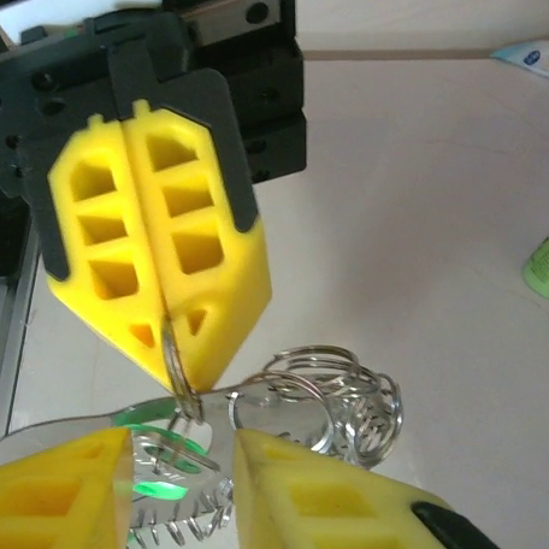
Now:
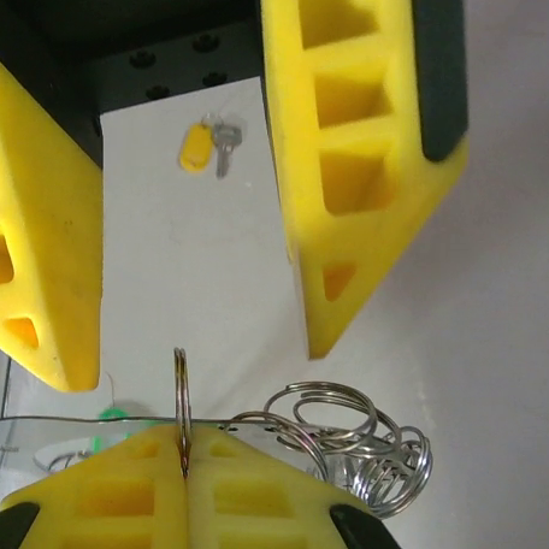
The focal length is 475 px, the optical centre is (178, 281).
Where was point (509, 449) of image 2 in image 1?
[505, 518]
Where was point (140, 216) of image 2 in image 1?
hidden
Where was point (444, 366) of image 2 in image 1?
[430, 435]
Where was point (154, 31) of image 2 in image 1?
moved
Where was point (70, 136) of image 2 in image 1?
moved
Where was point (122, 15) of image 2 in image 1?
moved
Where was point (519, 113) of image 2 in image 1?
[466, 208]
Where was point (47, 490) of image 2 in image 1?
on the gripper
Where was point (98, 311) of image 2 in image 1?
moved
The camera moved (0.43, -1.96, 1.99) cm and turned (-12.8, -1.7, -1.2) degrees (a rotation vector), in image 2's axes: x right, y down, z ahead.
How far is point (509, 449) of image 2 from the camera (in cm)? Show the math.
Same point in image 1: (505, 518)
Lens distortion: small
Without the rotation = (505, 518) rotated by (12.8, 1.7, 1.2) degrees = (495, 406)
Parallax in y = 406 - 449 = -43 px
Pixels from centre = 406 - 281 = 125 px
Depth = (focal length × move down - pixels from centre × move ahead) / parallax = (475 × (-1.96) - 125 × 1.99) / (-43) = (-931 - 248.75) / (-43) = -1179.75 / (-43) = 27.4 cm
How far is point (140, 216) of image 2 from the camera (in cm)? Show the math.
Same point in image 1: hidden, so can't triangulate
Estimated depth ≈ 35.0 cm
